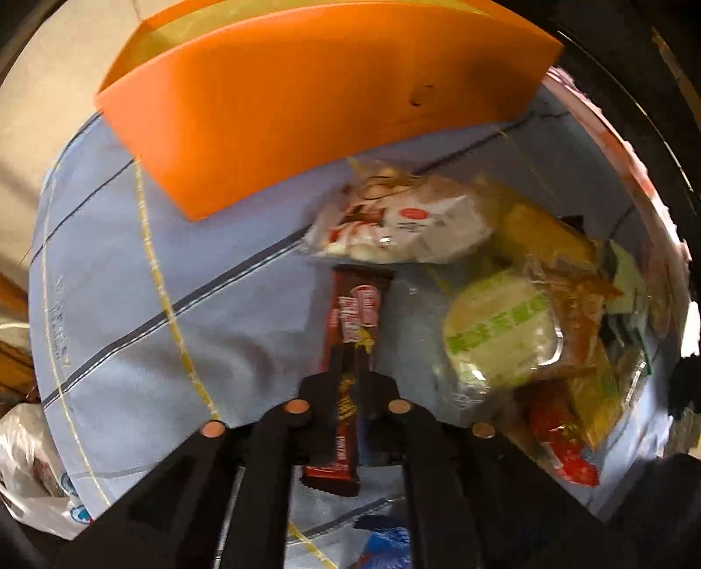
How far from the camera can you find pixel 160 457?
13.2 cm

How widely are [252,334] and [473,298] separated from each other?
133 mm

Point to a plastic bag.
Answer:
(26, 460)

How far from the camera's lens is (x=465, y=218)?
5.43 inches

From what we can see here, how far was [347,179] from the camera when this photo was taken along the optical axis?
191 millimetres

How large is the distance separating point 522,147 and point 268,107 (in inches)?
10.38

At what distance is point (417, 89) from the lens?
0.132 metres

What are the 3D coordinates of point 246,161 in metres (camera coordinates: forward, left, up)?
(0.132, 0.057, 0.071)

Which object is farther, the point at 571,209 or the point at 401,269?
the point at 571,209

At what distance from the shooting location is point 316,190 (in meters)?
0.187

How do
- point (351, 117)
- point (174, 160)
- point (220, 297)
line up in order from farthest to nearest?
1. point (220, 297)
2. point (351, 117)
3. point (174, 160)

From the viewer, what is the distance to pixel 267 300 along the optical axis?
166 mm

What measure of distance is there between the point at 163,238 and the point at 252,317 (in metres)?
0.103

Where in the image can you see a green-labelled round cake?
[500,333]

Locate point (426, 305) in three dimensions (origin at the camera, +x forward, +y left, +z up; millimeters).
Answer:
(170, -52, -11)

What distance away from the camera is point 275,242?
0.577ft

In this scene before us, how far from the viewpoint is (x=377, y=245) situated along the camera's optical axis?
0.148 meters

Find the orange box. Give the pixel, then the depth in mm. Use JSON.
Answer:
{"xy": [307, 101], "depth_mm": 111}

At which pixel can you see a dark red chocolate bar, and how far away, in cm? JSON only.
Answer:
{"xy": [357, 307], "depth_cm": 14.6}

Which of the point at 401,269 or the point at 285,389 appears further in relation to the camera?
the point at 401,269

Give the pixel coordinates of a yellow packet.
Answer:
[543,232]

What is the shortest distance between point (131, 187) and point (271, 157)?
173 millimetres
